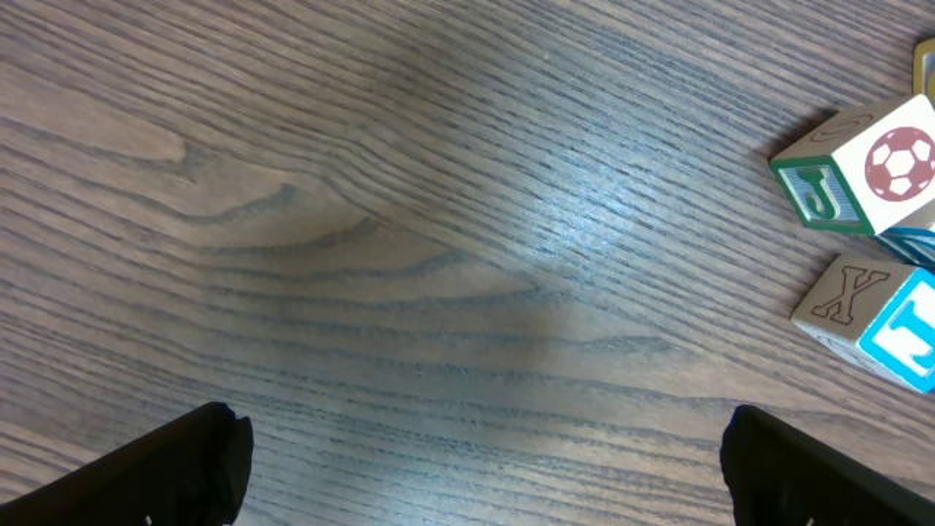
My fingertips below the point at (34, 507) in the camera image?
No.
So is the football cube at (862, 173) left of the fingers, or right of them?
Right.
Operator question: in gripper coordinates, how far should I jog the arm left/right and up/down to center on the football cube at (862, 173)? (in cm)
11.7 centimeters right, 3.5 centimeters up.
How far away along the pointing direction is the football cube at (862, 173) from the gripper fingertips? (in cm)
6.5 centimeters.
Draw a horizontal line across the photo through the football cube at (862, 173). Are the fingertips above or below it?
Below.
